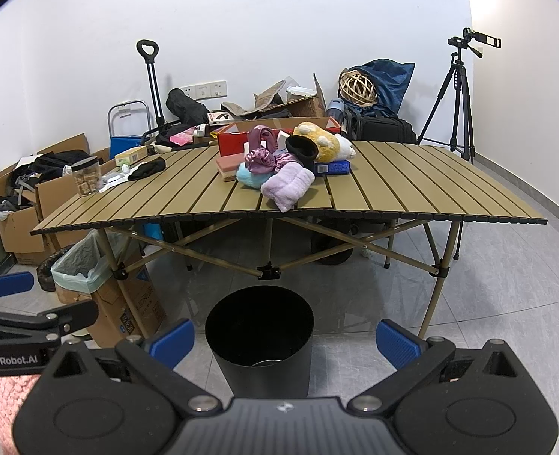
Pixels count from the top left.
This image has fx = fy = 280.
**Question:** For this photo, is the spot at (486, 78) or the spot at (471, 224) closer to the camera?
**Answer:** The spot at (471, 224).

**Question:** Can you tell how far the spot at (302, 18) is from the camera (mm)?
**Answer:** About 1140 mm.

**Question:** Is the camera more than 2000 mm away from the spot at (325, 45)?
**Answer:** No.

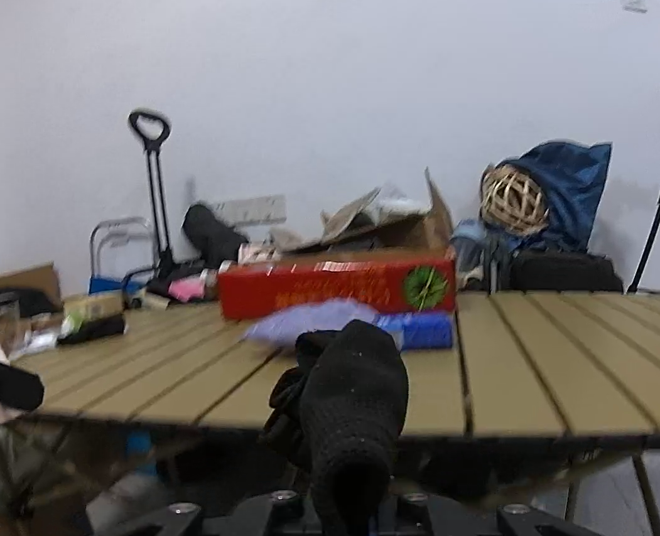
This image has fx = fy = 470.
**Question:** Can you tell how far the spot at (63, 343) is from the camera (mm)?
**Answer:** About 616 mm.

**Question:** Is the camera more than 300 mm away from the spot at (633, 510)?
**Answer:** Yes.

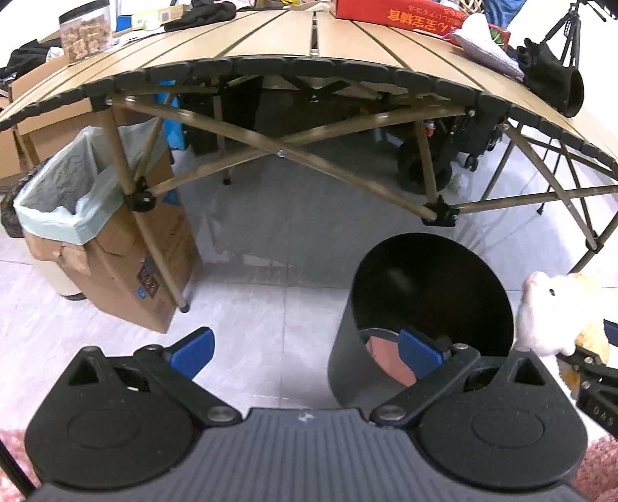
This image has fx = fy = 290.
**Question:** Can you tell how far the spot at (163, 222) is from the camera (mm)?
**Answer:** About 464 mm.

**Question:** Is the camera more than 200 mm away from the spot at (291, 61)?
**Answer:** No.

